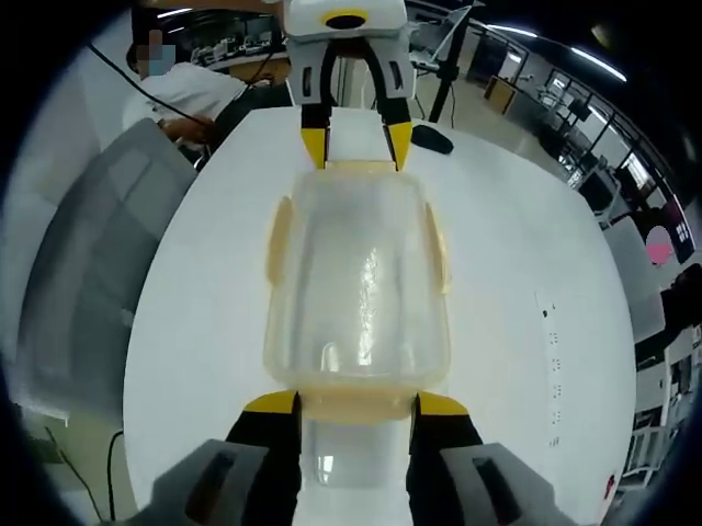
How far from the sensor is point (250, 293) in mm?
238

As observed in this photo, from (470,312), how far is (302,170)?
319 millimetres

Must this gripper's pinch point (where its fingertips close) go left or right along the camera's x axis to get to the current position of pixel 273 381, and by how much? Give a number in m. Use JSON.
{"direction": "left", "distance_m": 0.089}

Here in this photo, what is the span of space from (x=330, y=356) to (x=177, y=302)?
8.07 inches

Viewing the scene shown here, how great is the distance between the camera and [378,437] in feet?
0.61

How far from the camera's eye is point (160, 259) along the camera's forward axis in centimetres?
24.2

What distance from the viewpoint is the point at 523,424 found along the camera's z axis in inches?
7.64

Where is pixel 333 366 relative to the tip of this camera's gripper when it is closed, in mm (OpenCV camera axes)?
(-25, 10, 39)

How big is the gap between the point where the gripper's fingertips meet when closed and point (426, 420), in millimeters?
54

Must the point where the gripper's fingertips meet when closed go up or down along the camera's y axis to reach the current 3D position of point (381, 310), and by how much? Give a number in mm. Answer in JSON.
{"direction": "up", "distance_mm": 30}

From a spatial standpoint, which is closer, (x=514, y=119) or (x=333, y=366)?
(x=333, y=366)

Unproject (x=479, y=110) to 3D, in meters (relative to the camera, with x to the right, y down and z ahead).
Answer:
(2.179, -2.914, 2.700)

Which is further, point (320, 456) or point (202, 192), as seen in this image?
point (202, 192)

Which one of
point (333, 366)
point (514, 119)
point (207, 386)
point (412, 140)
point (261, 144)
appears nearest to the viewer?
point (333, 366)

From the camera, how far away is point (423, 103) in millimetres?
1991

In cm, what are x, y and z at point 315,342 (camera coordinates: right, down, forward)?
(-2.9, 4.9, 17.6)

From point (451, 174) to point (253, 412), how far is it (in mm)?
447

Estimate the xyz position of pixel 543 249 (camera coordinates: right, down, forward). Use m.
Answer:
(0.363, -0.058, 0.326)

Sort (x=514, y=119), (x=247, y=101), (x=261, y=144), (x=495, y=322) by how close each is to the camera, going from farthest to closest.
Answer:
(x=514, y=119)
(x=247, y=101)
(x=261, y=144)
(x=495, y=322)

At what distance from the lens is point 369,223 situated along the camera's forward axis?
0.22 meters

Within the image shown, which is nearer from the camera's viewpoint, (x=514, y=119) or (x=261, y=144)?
(x=261, y=144)

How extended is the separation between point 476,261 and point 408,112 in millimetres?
221

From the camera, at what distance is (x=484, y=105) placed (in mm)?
2947

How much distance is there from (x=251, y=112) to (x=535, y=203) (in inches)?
28.66

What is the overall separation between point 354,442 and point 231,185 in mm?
382

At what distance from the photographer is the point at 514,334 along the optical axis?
0.25 metres

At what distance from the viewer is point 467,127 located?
2.15 m
